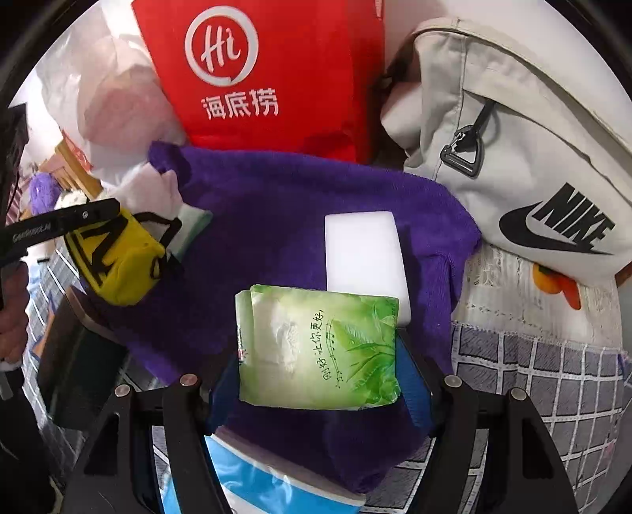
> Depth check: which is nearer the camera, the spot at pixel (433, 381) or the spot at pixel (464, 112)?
The spot at pixel (433, 381).
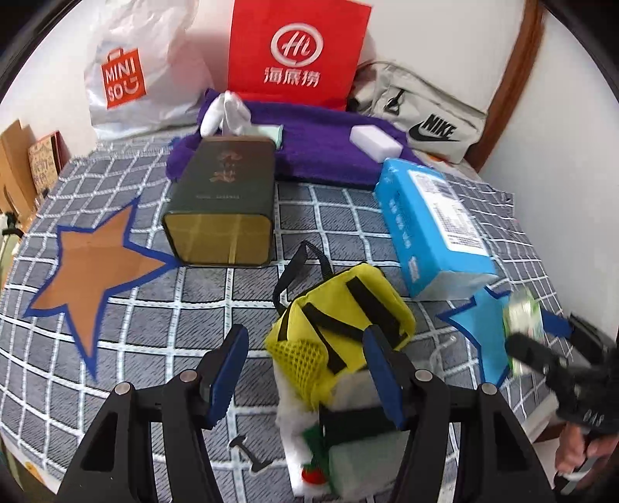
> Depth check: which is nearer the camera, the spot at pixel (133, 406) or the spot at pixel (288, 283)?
The spot at pixel (133, 406).
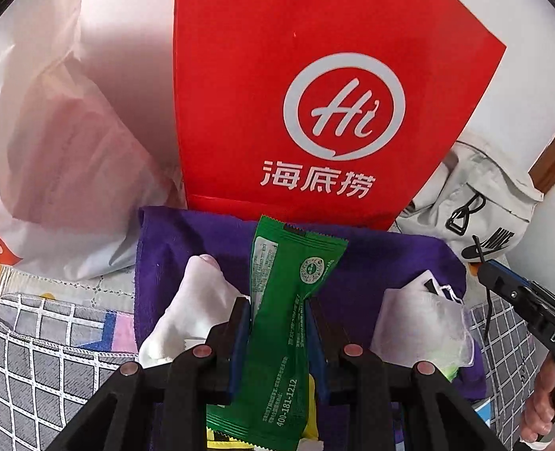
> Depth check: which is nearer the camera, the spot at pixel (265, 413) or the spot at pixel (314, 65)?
The spot at pixel (265, 413).
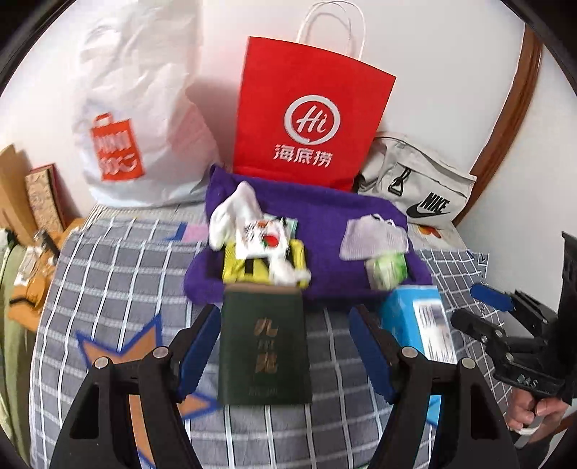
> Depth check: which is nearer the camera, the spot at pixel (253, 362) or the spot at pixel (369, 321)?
The spot at pixel (369, 321).
